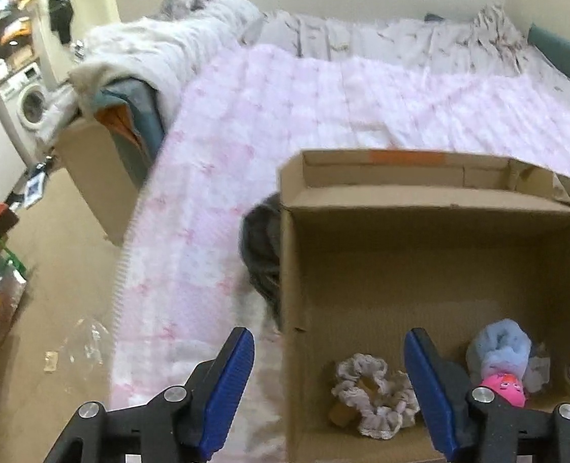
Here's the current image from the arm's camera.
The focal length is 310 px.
Question: Could you estimate how far the open cardboard box seen at (439, 261) is from the camera (metres)? A rough figure will do.
Answer: Approximately 0.29 meters.

Question: how far behind the dark grey cloth seen at (261, 256), depth-wise, is the pink bed cover seen at (282, 108) (metres)? A rough figure will do.
Answer: Approximately 0.29 meters.

Question: Say the depth of point (536, 26). Give it in metres. A rough figure will do.
Answer: Approximately 0.88 meters.

Question: What distance separates point (440, 346) from the camera (metres)? A rough figure will do.
Answer: Approximately 0.26 meters.

